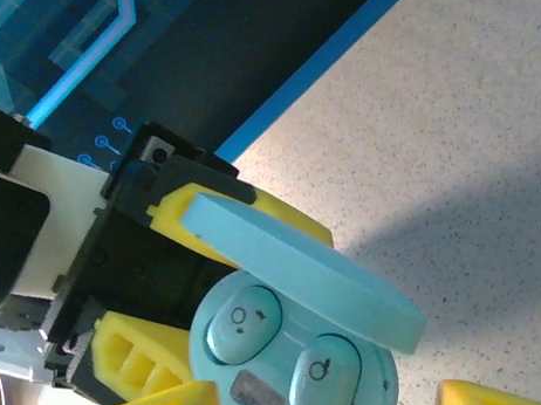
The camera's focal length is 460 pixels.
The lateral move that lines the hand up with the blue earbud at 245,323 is 2.0 cm to the left.
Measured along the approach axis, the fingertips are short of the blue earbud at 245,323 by 2.3 cm.
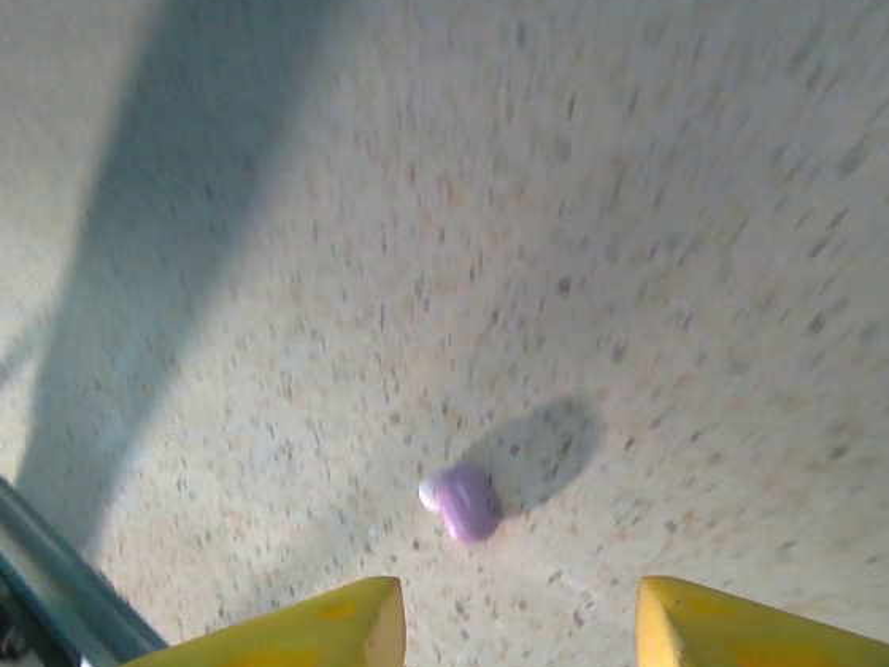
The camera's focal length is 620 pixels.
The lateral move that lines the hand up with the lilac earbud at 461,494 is 1.5 cm to the left.
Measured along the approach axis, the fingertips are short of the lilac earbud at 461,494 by 6.9 cm.
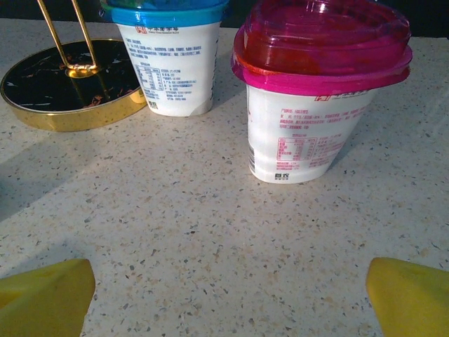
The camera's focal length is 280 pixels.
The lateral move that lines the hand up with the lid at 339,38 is 5.3 cm to the right.
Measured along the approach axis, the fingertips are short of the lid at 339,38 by 7.7 cm.
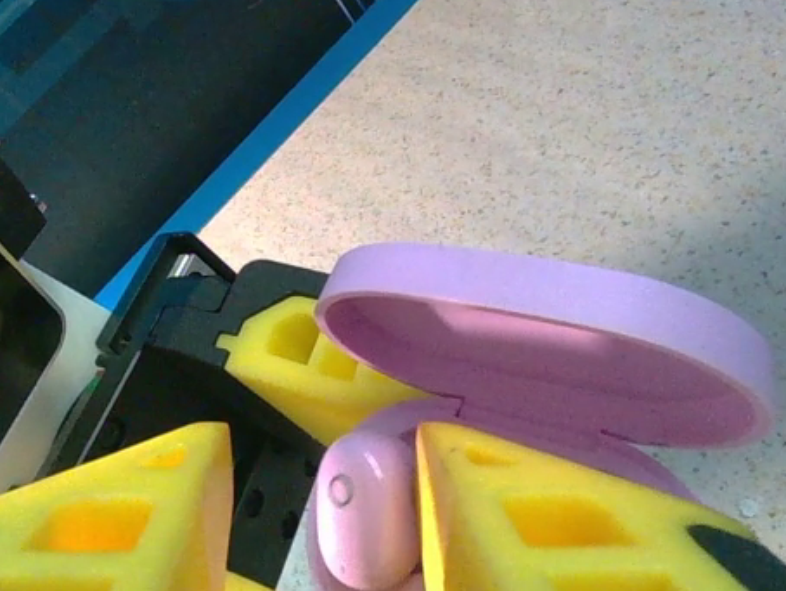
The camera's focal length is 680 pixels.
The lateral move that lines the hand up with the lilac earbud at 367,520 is 0.6 cm to the right.
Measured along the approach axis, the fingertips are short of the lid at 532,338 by 1.2 cm.
